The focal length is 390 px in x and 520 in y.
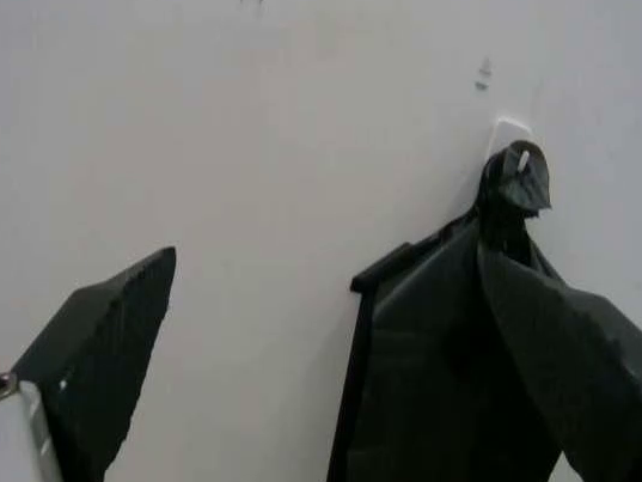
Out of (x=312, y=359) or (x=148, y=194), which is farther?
(x=312, y=359)

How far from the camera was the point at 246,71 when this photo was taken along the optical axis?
43.7 centimetres

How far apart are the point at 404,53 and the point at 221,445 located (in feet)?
1.436

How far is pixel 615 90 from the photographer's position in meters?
0.513

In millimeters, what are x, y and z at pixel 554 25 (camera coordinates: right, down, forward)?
(278, -193, 488)

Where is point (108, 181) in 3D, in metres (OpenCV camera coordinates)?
(-0.245, -0.052, 0.430)

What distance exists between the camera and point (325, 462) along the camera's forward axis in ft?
1.748

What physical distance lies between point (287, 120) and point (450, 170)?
20.7 centimetres

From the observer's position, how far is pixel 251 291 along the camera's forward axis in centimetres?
47.8

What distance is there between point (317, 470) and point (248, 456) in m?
0.099

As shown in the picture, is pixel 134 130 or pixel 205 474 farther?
pixel 205 474

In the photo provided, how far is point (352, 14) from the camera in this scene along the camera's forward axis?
0.447 meters

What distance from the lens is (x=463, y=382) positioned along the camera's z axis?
0.497 m

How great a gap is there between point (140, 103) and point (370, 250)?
0.984ft

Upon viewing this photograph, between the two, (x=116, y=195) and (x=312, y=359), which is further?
(x=312, y=359)

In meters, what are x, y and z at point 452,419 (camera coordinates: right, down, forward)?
(0.169, 0.173, 0.505)

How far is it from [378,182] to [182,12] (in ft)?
0.871

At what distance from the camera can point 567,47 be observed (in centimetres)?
49.4

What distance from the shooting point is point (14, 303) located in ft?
1.418

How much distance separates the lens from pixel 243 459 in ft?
1.684

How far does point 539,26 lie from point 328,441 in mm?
473
